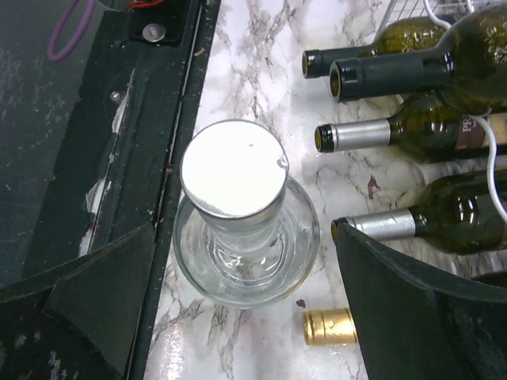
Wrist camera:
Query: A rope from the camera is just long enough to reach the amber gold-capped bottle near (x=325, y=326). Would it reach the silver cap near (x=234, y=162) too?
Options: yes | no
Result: yes
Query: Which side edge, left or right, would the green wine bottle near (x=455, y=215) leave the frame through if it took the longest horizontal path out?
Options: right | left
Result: left
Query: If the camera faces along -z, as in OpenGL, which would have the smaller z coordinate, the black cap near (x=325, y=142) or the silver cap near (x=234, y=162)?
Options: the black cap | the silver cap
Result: the black cap
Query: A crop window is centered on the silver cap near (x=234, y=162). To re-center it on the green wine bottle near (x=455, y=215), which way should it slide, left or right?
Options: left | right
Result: right
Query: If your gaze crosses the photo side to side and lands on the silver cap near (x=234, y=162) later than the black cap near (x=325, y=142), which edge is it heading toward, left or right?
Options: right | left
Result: left
